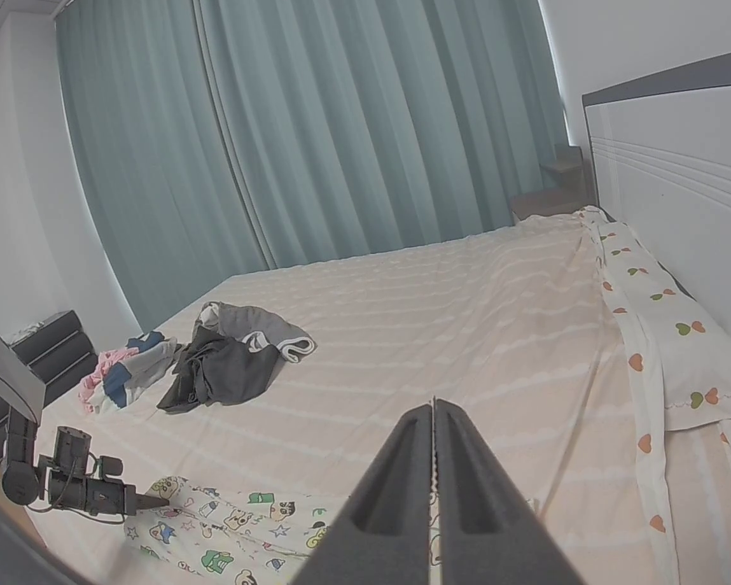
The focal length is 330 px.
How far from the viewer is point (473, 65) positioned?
1.231 m

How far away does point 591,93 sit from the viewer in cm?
77.2

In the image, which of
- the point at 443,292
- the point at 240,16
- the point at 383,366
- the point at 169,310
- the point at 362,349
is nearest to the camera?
the point at 383,366

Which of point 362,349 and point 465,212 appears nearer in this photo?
point 362,349

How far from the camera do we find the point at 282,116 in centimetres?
154.8

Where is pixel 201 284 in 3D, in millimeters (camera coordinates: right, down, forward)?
(-1131, -31, 2220)

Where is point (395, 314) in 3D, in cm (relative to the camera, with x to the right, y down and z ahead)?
(8.1, 6.2, 91.5)

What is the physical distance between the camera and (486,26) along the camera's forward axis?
44.24 inches

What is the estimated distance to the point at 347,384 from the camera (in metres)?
0.704

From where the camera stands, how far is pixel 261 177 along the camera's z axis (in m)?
1.750

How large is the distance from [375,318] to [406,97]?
3.512 ft

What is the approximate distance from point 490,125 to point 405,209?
594mm

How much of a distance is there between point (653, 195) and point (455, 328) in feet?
1.797

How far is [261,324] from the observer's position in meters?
1.049

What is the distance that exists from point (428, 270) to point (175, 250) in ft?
6.111

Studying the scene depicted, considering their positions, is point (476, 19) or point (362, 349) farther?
point (476, 19)

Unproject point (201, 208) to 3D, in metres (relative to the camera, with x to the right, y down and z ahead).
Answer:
(-1.035, -0.487, 1.949)

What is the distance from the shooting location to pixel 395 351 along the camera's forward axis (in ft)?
2.462

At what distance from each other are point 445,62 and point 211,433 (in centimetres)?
162.2

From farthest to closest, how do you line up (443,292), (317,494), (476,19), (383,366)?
(476,19)
(443,292)
(383,366)
(317,494)

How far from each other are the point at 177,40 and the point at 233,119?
660mm

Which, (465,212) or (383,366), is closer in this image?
(383,366)

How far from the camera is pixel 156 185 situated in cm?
197.4
